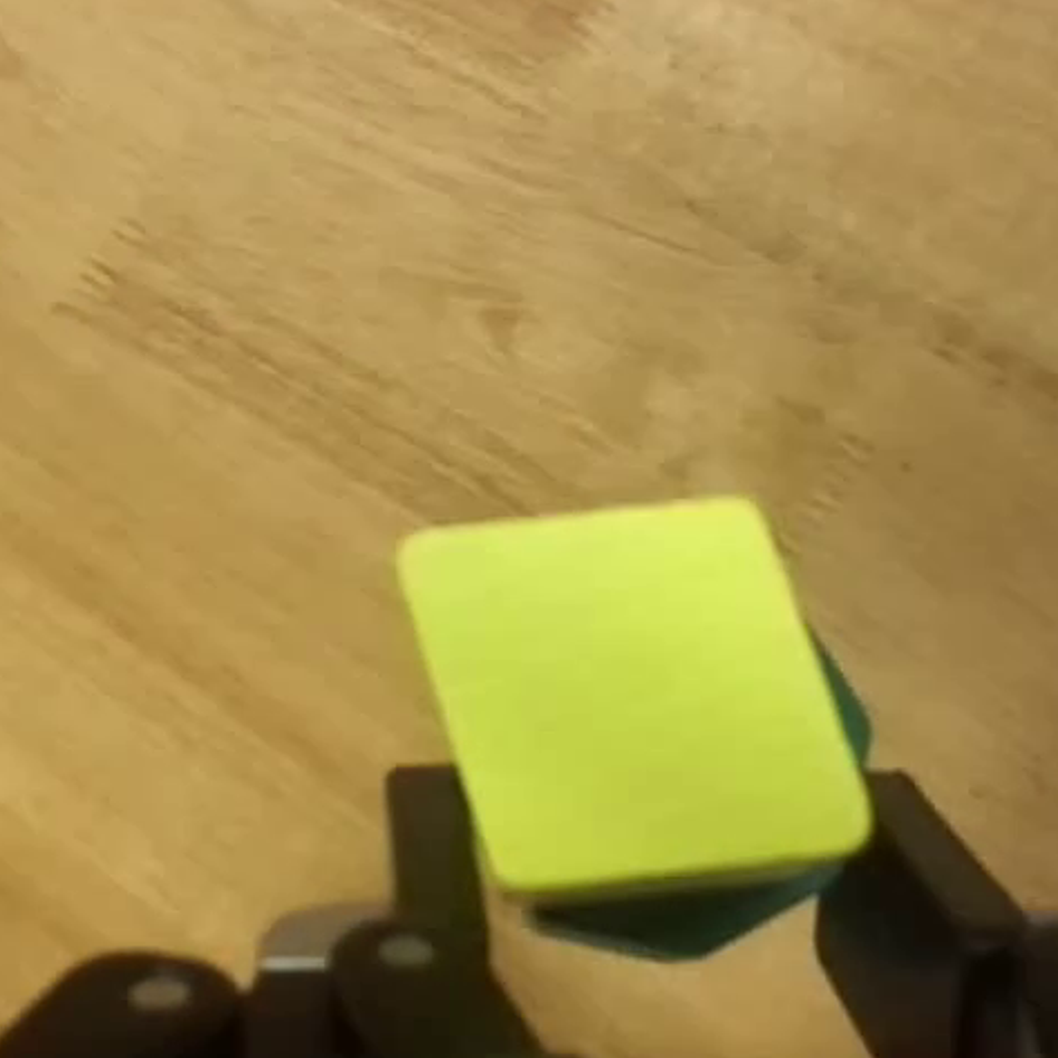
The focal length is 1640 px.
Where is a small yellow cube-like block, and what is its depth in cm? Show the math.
Location: (656, 763)
Edges: (452, 748), (810, 641)
Apparent size = sqrt((810 - 452)^2 + (748 - 641)^2) = 374 px
Real size ≈ 3.5 cm
Depth = focal length * real size / apparent size = 1640 * 3.5 / 374 = 15.3 cm
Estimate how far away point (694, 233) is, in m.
0.29
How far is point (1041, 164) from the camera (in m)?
0.28
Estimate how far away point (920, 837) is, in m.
0.15
